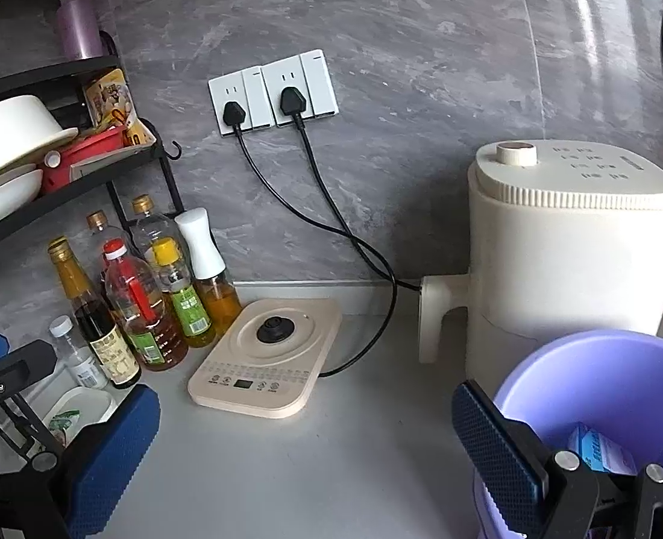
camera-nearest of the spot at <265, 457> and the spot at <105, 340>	the spot at <265, 457>
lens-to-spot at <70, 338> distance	46.9 cm
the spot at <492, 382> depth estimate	32.3 cm
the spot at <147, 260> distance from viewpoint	52.8 cm
